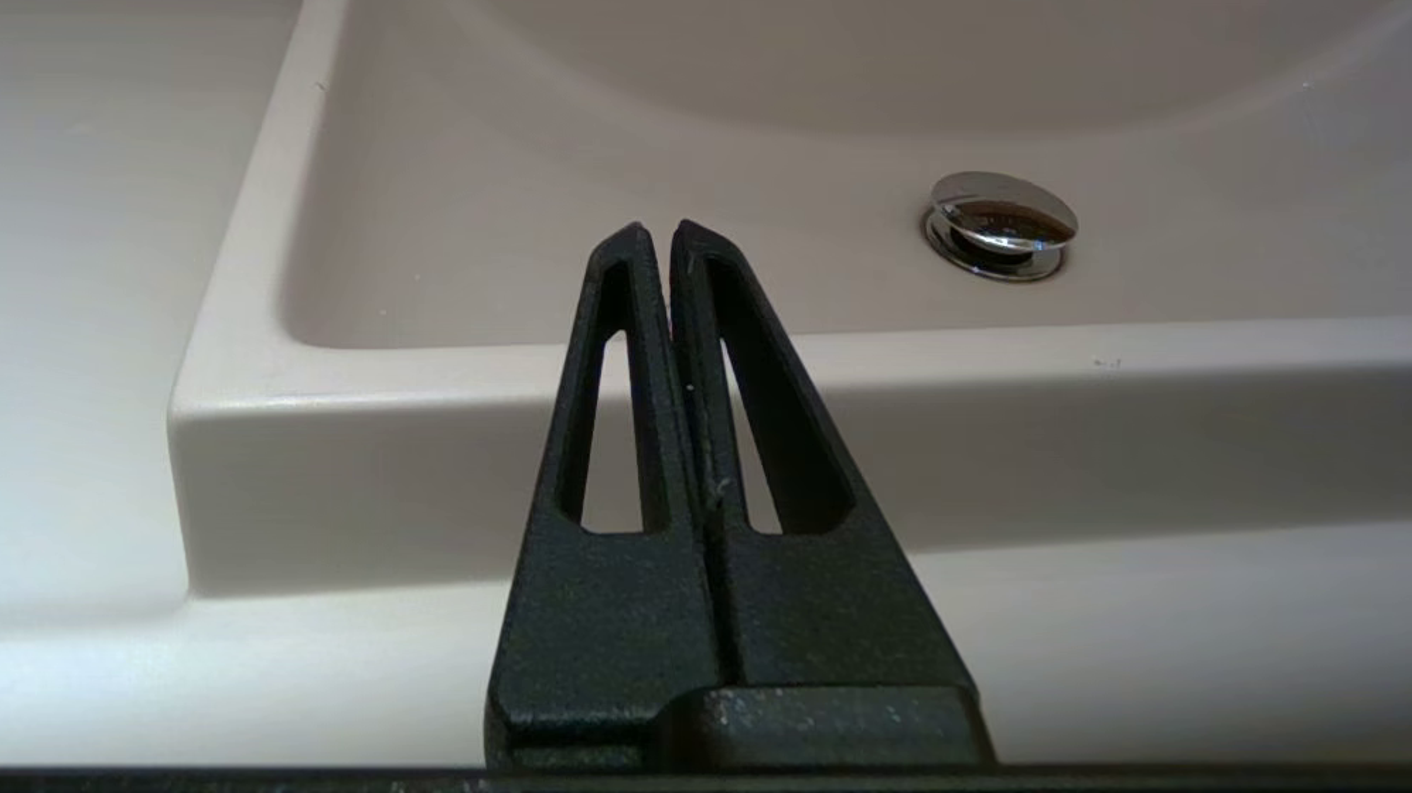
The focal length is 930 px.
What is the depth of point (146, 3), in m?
0.419
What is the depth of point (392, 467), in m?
0.168
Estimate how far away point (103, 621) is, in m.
0.188
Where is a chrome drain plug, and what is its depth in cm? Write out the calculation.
Position in the image: (1000, 224)
Edge pixels: (930, 199), (1066, 254)
Span in the image = sqrt((1066 - 930)^2 + (254 - 199)^2) = 147 px
Real span: about 6.5 cm
Distance = focal length * real span / span in the image = 930 * 6.5 / 147 = 41.1 cm
